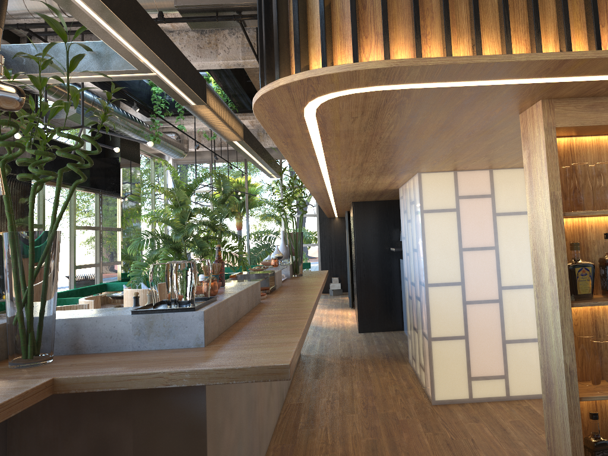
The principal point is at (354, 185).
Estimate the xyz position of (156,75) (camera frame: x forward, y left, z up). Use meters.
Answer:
(2.55, 0.96, 0.54)

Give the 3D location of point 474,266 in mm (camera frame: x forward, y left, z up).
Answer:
(4675, -1064, -719)

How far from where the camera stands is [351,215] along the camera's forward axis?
31.5ft

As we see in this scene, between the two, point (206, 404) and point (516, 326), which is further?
point (516, 326)

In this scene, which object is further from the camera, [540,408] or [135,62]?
[540,408]

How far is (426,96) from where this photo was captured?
2109 mm

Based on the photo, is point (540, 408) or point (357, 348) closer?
point (540, 408)

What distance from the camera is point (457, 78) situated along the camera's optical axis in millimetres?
1877

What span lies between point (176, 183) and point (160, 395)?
948cm

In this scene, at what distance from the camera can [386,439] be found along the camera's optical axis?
12.6 feet

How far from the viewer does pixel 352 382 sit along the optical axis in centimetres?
538

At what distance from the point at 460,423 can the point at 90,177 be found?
8257mm

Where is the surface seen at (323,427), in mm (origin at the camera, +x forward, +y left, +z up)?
(4157, 241, -1903)

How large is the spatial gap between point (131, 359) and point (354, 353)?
4.95 m

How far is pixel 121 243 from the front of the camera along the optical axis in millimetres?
10240

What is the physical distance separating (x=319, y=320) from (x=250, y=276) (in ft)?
18.0

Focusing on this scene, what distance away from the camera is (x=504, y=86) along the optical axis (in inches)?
79.9

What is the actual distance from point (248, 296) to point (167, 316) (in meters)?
1.07

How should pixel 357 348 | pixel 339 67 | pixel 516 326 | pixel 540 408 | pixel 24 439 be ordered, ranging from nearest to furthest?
pixel 339 67, pixel 24 439, pixel 540 408, pixel 516 326, pixel 357 348

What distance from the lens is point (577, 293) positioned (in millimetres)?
2266

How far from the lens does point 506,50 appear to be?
176 cm

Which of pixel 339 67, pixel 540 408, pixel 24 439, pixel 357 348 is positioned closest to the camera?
pixel 339 67

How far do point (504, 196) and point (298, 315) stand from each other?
249cm
